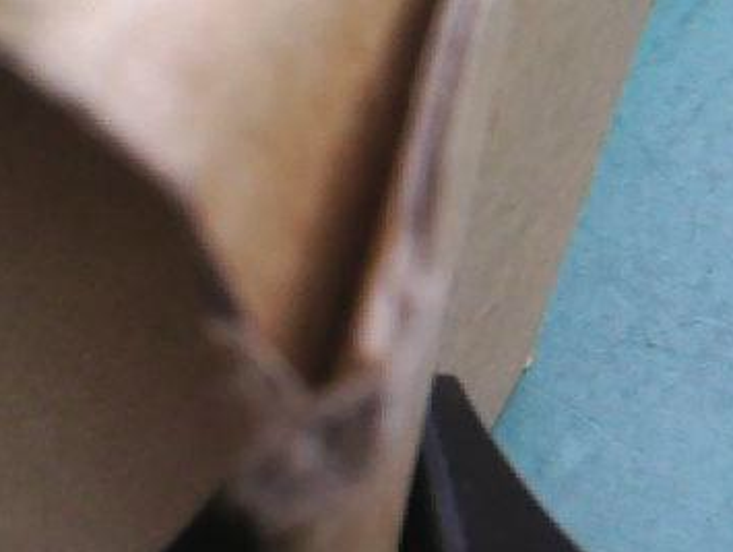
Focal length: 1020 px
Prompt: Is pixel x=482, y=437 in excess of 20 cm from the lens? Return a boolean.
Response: False

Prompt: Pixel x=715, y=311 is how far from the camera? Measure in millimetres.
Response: About 235 mm

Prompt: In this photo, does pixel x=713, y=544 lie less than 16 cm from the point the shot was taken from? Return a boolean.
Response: False

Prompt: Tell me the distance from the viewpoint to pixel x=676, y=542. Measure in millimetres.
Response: About 218 mm

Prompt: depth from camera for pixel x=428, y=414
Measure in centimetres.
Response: About 10.7 cm

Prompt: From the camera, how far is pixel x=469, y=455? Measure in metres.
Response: About 0.100 m

